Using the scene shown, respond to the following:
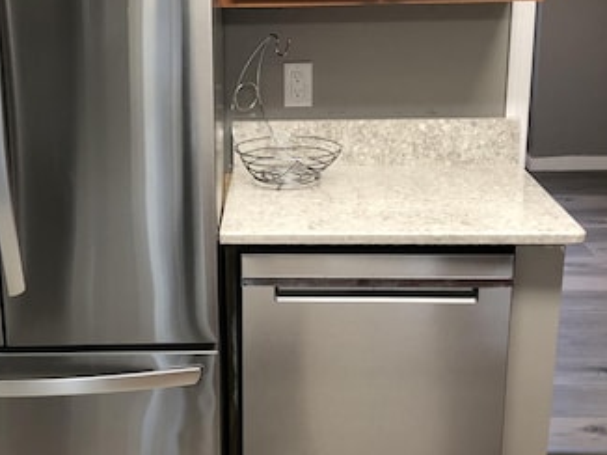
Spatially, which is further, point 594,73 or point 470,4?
point 594,73

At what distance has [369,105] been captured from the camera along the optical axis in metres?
2.56

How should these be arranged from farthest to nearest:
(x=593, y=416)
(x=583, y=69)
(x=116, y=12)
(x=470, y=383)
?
1. (x=583, y=69)
2. (x=593, y=416)
3. (x=470, y=383)
4. (x=116, y=12)

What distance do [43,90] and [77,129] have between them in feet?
0.32

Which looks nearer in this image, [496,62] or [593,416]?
[496,62]

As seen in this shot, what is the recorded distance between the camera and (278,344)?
203 centimetres

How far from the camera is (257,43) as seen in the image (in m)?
2.51

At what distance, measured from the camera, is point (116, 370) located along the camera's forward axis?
6.36ft

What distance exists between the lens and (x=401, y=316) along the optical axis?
2.01 m

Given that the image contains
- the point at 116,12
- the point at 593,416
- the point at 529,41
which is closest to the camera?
the point at 116,12

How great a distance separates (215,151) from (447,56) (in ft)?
3.11

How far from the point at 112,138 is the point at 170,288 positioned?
32 centimetres

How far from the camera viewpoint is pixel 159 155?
1.81 meters

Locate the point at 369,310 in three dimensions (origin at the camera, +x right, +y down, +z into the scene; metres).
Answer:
(0.14, 0.17, 2.01)

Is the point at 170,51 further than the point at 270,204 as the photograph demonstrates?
No

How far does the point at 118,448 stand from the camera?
1982 millimetres

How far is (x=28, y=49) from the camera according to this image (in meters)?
1.73

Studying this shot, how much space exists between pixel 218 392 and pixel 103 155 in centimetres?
55

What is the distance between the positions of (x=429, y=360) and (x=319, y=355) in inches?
9.2

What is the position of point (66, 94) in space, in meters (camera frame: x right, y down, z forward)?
(-0.45, -0.25, 1.76)

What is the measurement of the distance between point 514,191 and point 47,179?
110 cm

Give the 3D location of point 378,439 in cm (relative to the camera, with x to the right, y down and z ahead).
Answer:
(16, 46, 209)

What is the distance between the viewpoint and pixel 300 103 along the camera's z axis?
255 cm
